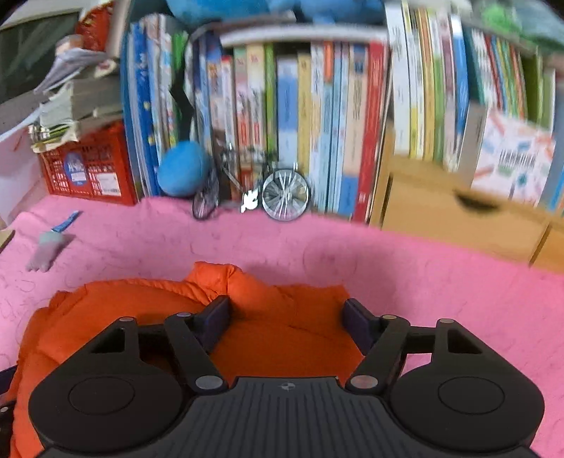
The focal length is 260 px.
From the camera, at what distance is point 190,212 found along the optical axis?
346 mm

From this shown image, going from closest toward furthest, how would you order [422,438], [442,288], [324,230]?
[422,438] → [442,288] → [324,230]

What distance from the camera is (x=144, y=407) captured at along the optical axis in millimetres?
43

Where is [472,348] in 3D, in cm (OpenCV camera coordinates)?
(6.0, 3.5, 6.6)

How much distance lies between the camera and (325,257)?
283mm

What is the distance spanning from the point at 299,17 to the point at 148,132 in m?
0.250

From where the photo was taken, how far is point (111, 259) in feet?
0.895

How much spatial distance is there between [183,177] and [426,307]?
310mm

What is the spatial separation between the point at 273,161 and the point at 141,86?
21.5cm

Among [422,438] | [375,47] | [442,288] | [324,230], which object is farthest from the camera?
[324,230]

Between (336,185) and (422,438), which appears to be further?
(336,185)

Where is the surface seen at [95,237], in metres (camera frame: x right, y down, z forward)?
(-0.278, -0.009, 0.307)

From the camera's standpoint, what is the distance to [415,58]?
0.226 meters

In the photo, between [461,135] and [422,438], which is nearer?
[422,438]

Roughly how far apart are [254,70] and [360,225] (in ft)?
0.759

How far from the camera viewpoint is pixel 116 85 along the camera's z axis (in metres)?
0.283

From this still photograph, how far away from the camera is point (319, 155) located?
0.317 meters

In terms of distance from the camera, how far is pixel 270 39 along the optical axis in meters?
0.230

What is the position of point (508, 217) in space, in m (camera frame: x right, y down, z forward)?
(0.263, -0.030, 0.233)

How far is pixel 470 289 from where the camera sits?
0.783 feet

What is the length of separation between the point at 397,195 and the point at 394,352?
23.9 cm

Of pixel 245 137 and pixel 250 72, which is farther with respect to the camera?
pixel 245 137

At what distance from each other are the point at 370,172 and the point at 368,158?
16mm
